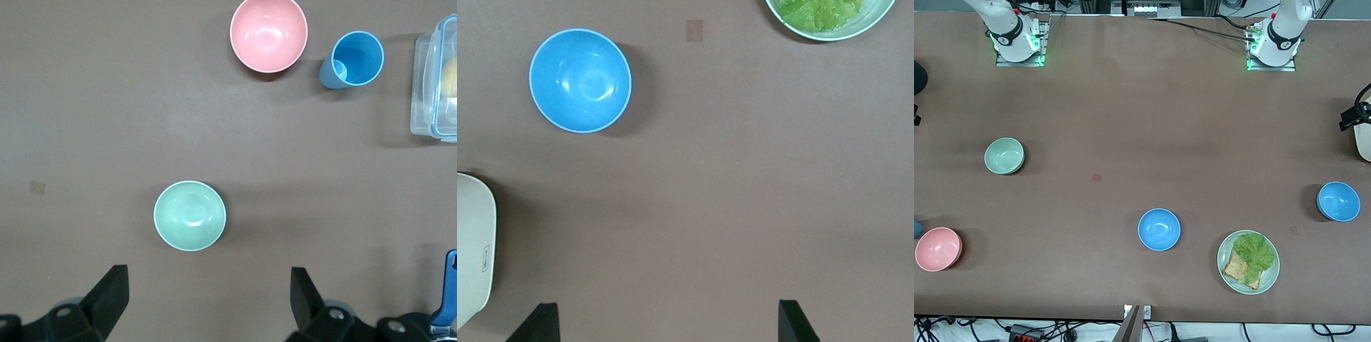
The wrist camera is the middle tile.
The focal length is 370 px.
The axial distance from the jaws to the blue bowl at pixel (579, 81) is 37.6 cm.
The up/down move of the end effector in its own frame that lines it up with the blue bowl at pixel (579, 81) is 15.3 cm up.
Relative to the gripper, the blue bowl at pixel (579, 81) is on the left.
